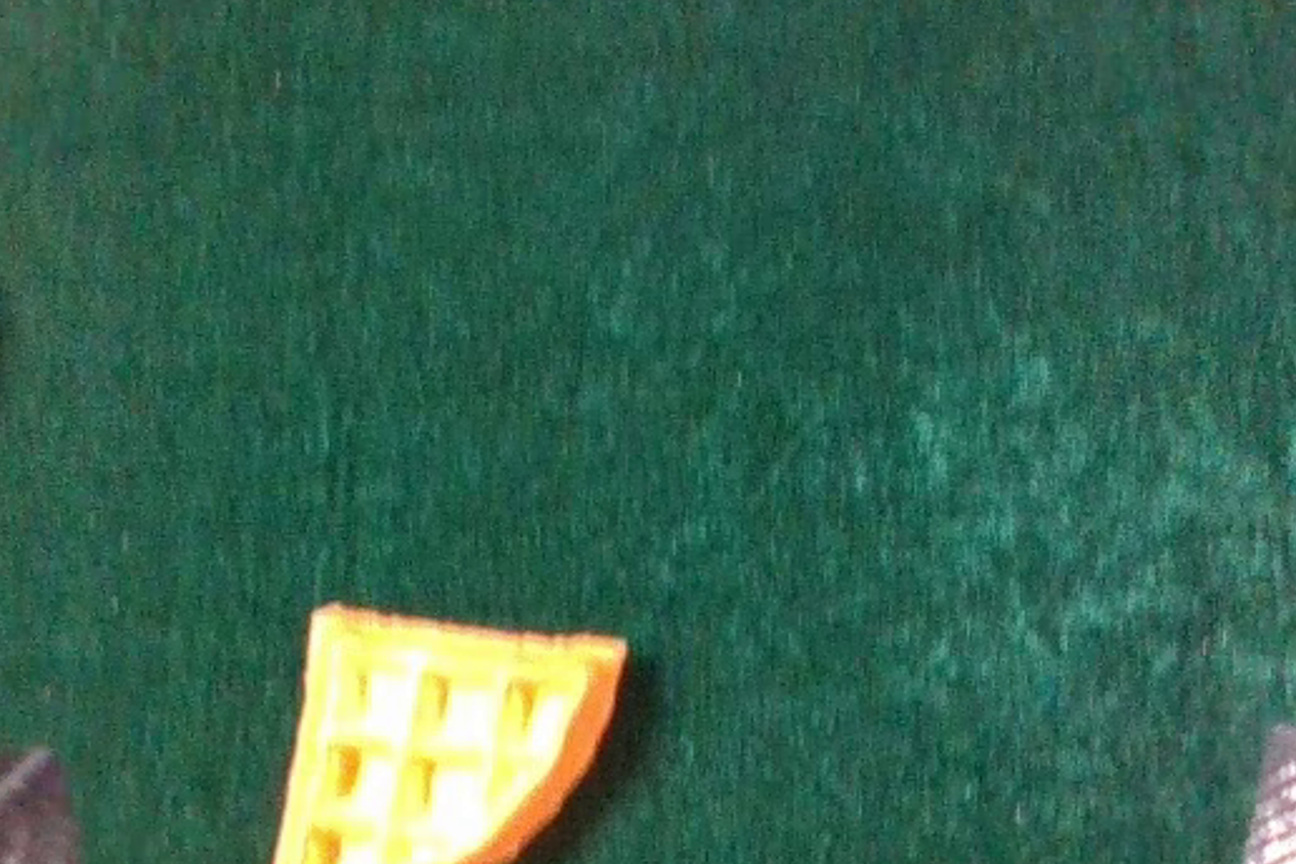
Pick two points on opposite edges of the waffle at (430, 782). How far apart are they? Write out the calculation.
Physical span ≈ 7.2 cm
Edges: (294, 759), (561, 804)
Span in pixels = √((561 - 294)² + (804 - 759)²) = 271 px
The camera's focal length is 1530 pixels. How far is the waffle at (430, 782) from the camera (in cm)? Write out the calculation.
Distance = focal length × physical span / span in pixels = 1530 × 7.2 / 271 = 40.6 cm
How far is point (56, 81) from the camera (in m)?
0.467
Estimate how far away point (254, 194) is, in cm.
46.2
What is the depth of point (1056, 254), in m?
0.462
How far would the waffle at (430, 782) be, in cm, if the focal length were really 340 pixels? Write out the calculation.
Distance = focal length × physical span / span in pixels = 340 × 7.2 / 271 = 9.0 cm
